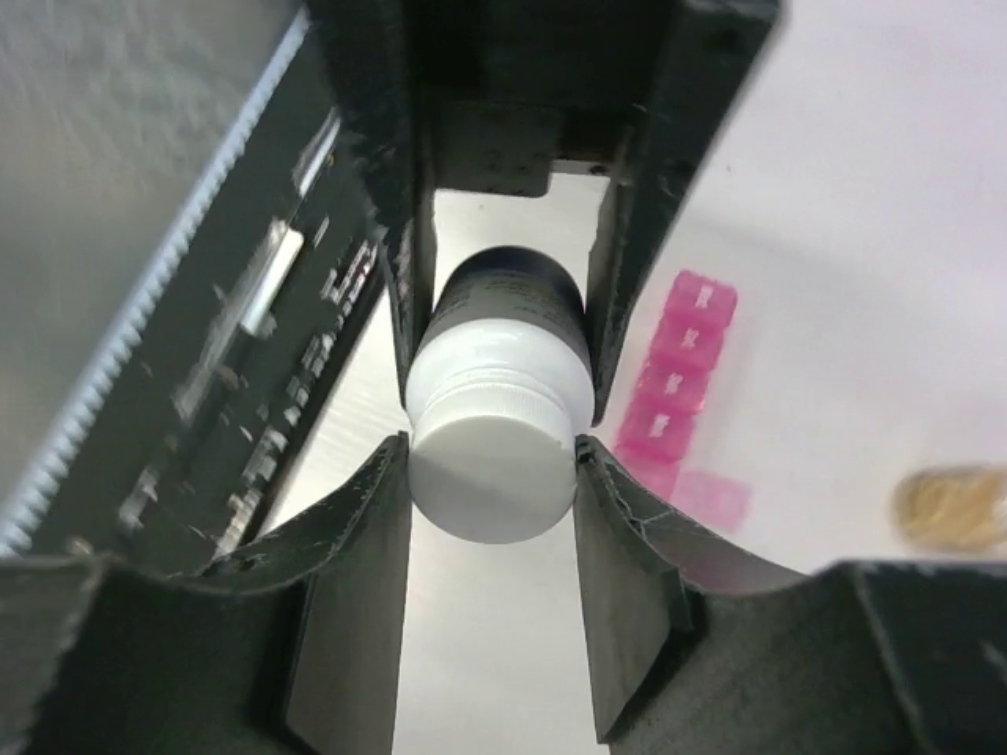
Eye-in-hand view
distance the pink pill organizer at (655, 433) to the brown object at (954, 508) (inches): 6.3
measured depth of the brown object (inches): 12.7
